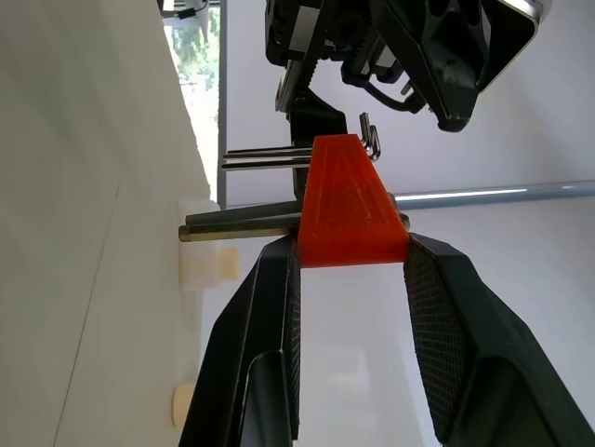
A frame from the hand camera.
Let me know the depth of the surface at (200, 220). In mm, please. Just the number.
115
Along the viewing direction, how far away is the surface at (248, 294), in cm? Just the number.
7.2
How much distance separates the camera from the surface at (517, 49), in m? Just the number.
0.122
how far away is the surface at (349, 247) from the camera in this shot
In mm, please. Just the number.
95
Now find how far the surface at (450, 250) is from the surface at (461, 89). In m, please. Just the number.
0.054
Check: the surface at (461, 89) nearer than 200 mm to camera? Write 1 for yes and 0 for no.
1
